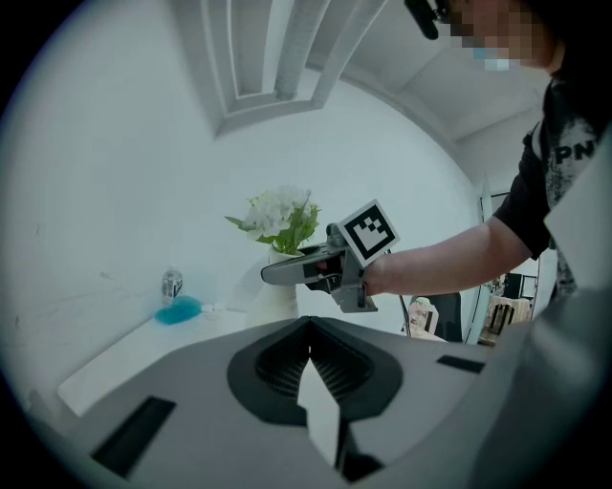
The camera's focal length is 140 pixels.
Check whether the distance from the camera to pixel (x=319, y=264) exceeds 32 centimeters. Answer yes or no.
No
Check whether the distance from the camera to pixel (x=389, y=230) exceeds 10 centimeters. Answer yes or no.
Yes
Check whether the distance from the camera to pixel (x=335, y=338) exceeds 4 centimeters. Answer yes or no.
Yes
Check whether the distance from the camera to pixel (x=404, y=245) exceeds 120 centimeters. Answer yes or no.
No
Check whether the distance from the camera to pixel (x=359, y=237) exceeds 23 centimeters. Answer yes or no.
No
